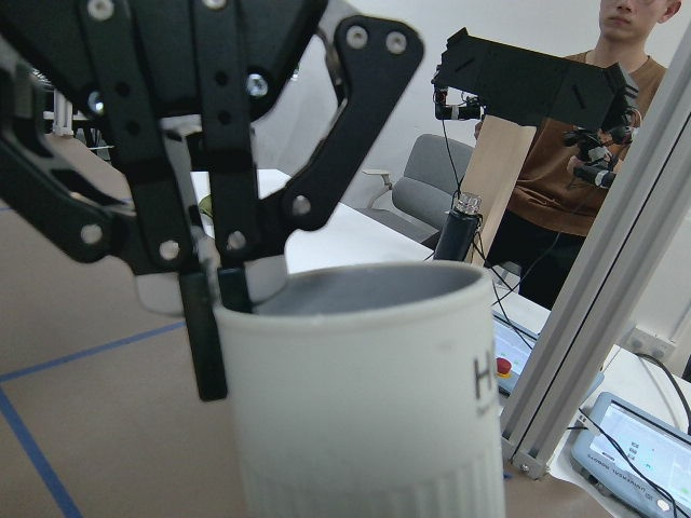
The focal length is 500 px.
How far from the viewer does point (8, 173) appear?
13.6cm

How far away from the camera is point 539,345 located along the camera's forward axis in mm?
509

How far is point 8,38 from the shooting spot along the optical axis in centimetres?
12.7

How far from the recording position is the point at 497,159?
1.161 meters

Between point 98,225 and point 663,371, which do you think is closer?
point 98,225

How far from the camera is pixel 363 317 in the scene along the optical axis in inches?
4.93

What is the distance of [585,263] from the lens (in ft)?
1.529

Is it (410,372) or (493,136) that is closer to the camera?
(410,372)

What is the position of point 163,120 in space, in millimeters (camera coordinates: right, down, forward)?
(-49, -37, 135)

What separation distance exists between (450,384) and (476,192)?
1128 millimetres

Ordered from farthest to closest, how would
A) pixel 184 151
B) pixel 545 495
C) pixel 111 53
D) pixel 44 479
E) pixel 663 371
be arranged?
1. pixel 663 371
2. pixel 545 495
3. pixel 44 479
4. pixel 184 151
5. pixel 111 53

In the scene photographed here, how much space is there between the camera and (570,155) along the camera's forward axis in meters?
1.487

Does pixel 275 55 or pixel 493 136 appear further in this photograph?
pixel 493 136

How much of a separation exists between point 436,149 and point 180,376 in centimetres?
221.0

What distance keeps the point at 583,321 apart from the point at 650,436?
46.1 centimetres

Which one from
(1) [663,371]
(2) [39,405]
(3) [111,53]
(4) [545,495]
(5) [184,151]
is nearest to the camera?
(3) [111,53]

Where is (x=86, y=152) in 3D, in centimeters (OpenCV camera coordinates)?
(-59.3, -23.9, 113.8)

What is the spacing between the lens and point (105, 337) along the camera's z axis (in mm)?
588

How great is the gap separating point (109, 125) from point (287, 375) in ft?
0.260

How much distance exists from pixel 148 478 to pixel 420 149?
7.811 feet

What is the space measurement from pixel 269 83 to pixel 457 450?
11.2 cm

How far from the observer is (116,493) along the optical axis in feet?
1.358

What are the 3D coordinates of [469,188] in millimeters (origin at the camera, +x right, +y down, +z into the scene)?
(298, -168, 1217)
